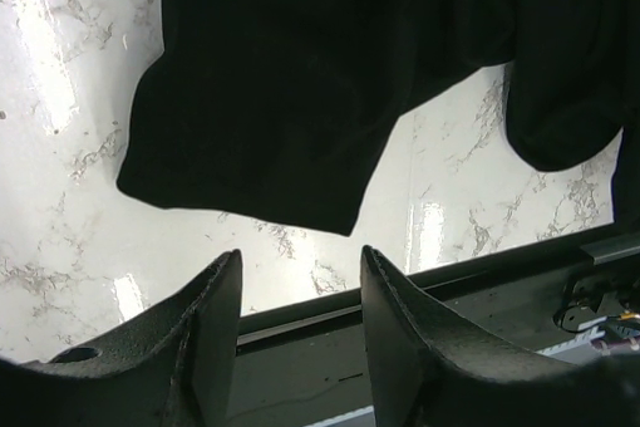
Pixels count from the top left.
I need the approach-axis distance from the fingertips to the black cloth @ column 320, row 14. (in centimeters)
About 13.7 cm, forward only.
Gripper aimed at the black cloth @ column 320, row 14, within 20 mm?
yep
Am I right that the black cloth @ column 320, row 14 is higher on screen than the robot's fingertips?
Yep.
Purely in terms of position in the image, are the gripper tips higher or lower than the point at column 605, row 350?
In the image, the gripper tips appear higher than the point at column 605, row 350.
